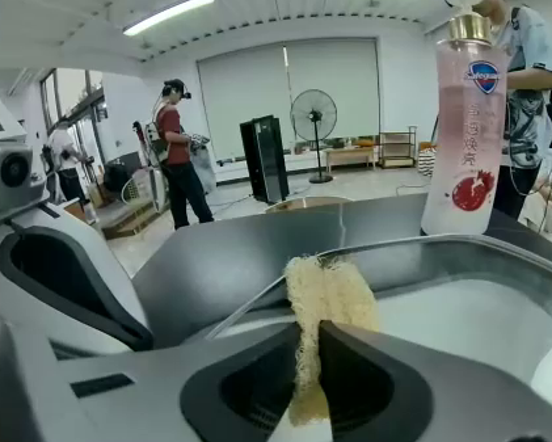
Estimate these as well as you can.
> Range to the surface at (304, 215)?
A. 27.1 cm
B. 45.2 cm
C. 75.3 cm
A.
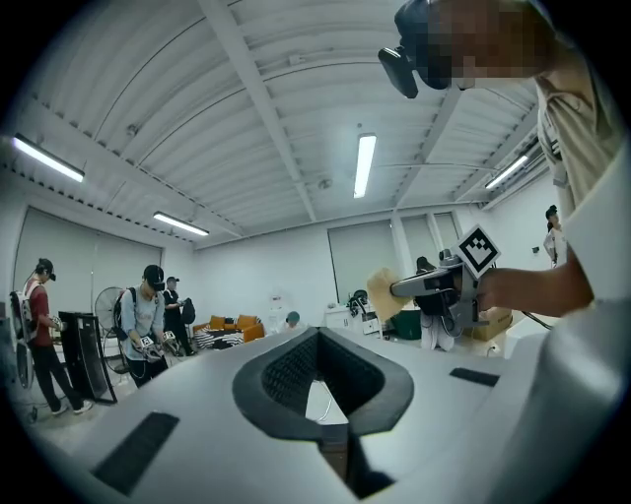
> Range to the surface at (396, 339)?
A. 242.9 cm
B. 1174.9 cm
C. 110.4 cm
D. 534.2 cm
A.
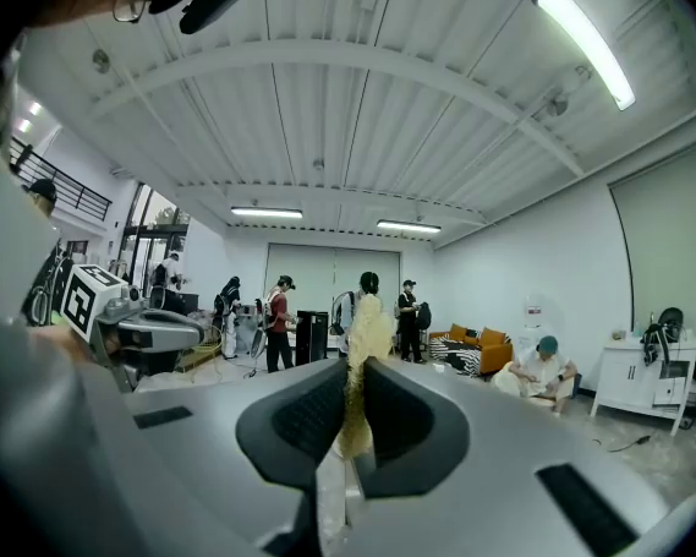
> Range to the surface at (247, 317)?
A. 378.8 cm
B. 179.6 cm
A.
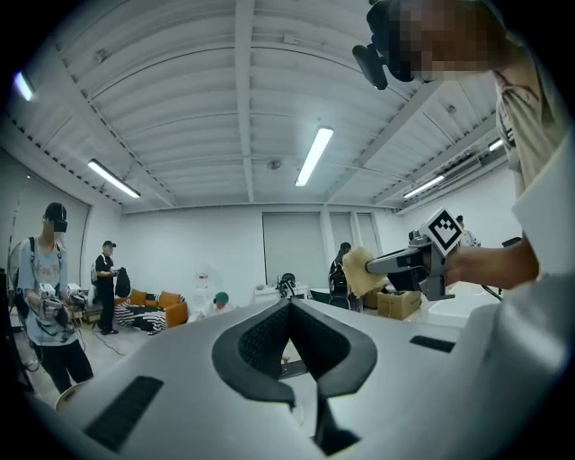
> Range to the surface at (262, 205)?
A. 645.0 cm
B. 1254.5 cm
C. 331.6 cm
C.
